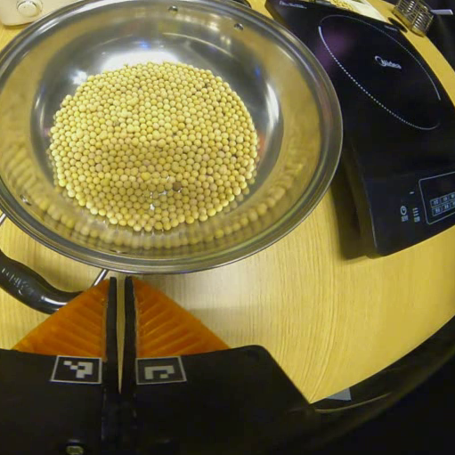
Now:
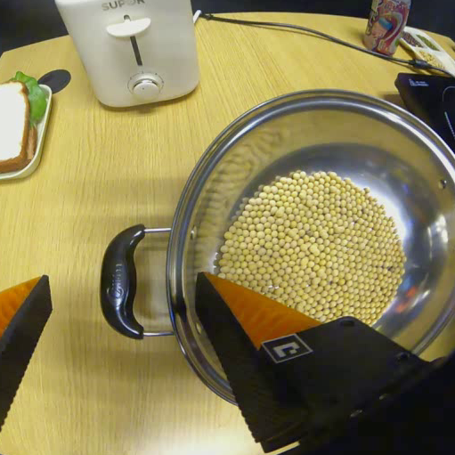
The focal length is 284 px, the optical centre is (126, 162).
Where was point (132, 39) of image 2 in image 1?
out of view
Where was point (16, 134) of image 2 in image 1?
out of view
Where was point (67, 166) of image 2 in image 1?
out of view
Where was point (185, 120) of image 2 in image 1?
hidden
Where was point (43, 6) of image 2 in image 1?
out of view
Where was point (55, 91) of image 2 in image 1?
out of view
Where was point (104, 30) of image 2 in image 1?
out of view
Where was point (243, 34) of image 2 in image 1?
out of view
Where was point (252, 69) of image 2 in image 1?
out of view
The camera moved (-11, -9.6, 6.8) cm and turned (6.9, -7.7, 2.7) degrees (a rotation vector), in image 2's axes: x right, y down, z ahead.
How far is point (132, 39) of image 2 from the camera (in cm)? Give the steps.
Same point in image 1: out of view, so can't triangulate
Estimated depth: about 22.6 cm
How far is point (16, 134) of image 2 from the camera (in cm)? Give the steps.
Same point in image 1: out of view, so can't triangulate
Estimated depth: about 27.1 cm
